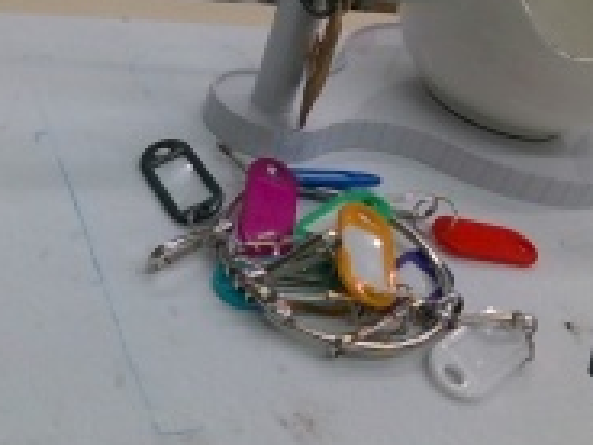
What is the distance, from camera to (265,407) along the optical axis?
8.22 inches

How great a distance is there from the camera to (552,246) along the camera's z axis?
0.328m

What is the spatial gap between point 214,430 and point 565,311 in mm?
160

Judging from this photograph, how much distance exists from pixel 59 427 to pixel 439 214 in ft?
0.641

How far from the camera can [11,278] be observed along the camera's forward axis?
0.704ft

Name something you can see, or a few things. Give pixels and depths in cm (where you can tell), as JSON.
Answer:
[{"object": "white broken-eggshell bowl", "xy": [539, 4]}, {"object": "black tag", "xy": [178, 175], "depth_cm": 27.7}, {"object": "red tag", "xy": [485, 240], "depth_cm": 30.7}]

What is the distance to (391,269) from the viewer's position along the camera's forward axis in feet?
0.827

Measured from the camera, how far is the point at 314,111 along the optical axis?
0.330 m

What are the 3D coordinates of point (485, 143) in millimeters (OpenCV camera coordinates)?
(90, -39, 357)

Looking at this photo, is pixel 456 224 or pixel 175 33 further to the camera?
pixel 175 33

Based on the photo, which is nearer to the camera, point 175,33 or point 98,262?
point 98,262

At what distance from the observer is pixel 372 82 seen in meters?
0.374

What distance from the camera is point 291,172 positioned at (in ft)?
0.952

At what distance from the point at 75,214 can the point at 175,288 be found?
0.048 meters

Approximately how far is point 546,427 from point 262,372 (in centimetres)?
9.4

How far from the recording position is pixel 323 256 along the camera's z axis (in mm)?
246

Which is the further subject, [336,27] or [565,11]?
[565,11]

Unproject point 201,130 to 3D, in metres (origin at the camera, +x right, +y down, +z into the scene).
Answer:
(-0.044, -0.042, 0.315)
